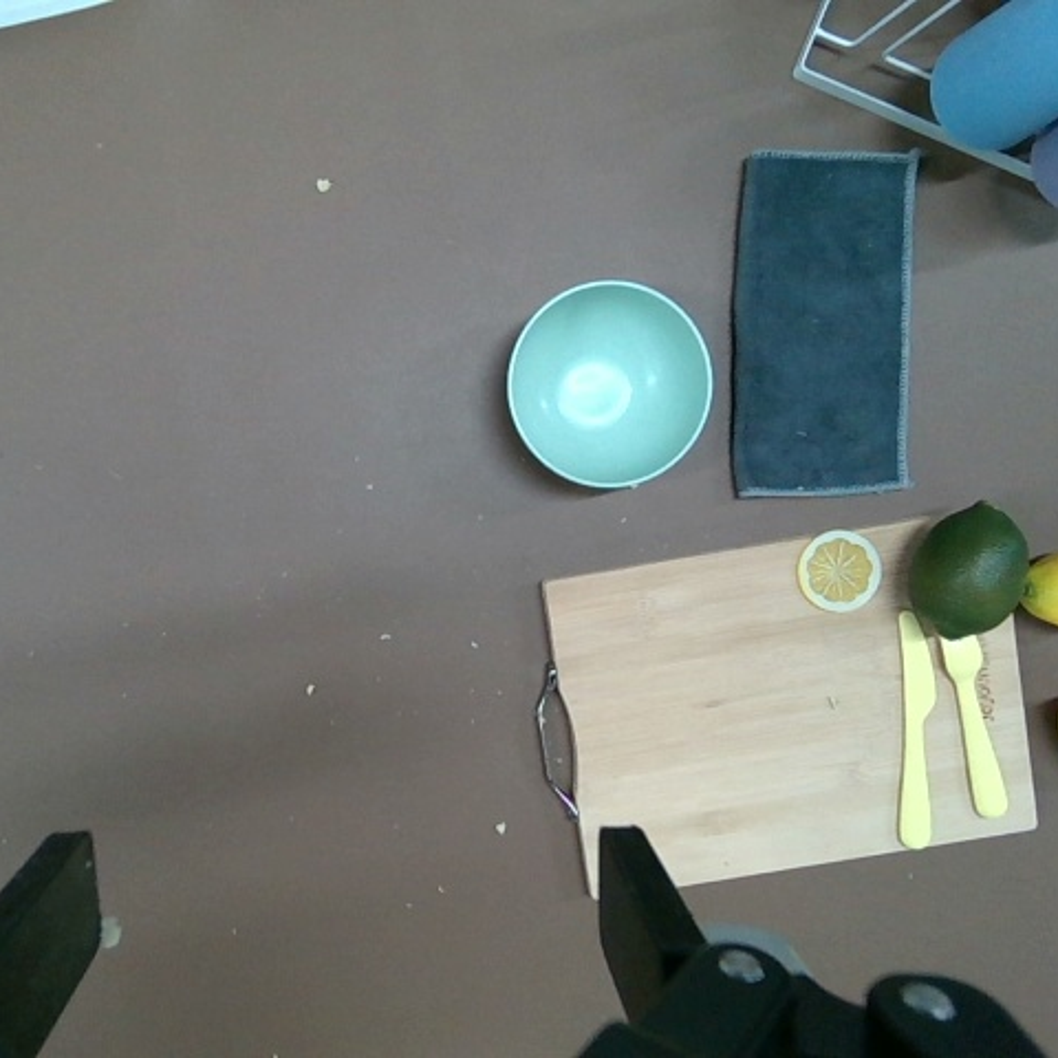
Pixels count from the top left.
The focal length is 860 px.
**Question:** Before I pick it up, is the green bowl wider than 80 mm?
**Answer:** Yes

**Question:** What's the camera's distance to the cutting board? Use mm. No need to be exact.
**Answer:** ~604 mm

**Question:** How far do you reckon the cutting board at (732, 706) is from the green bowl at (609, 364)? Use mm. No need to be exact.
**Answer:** ~257 mm

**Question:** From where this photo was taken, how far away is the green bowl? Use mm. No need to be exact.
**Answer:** ~588 mm

